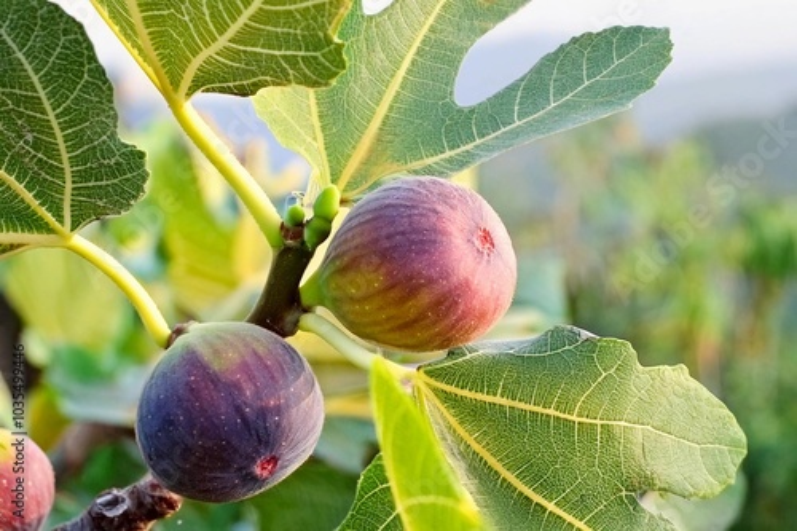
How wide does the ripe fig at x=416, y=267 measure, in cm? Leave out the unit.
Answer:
4
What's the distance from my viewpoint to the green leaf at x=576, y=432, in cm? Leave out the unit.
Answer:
43
